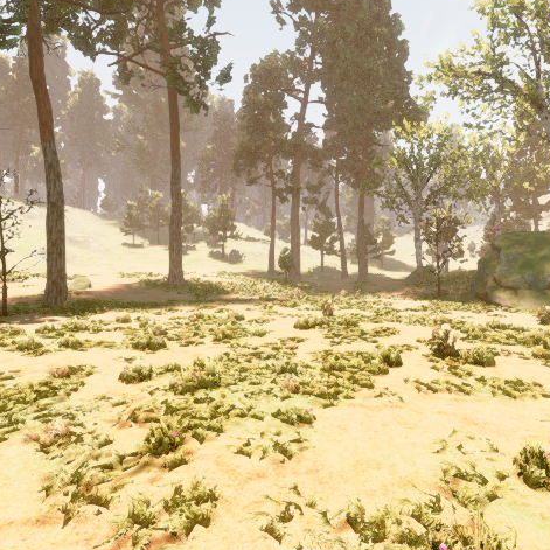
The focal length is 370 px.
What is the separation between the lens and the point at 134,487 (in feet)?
12.1

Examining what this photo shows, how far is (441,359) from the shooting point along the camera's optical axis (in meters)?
8.68

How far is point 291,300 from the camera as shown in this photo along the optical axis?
833 inches

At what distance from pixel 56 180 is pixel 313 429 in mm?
21372

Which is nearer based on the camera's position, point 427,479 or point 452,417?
point 427,479

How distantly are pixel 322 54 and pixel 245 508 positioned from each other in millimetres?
50647

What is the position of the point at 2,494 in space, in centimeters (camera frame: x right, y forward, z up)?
(-267, 368, -216)

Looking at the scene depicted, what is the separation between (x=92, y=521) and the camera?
10.8ft

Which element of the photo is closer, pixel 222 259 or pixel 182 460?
pixel 182 460

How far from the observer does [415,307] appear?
18.8 meters

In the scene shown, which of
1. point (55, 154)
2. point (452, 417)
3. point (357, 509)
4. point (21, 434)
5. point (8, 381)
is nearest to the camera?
point (357, 509)

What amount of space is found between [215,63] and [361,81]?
712 inches

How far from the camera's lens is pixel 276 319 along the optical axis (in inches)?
580

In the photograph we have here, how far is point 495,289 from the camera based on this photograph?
2265 cm

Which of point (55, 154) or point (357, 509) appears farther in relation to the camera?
point (55, 154)

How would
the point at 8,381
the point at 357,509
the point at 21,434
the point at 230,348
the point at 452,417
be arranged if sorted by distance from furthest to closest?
the point at 230,348 > the point at 8,381 > the point at 452,417 > the point at 21,434 > the point at 357,509

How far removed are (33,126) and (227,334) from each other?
75.2 m

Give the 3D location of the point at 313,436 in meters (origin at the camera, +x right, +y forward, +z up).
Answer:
(0.51, 4.89, -2.14)

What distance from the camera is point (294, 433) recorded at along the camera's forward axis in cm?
481

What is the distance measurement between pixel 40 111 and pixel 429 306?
2275 cm

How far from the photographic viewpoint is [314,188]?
44.7 meters

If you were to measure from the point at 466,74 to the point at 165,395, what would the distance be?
29.7 m

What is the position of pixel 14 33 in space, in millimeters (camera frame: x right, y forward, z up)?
(-12140, 17828, 11252)
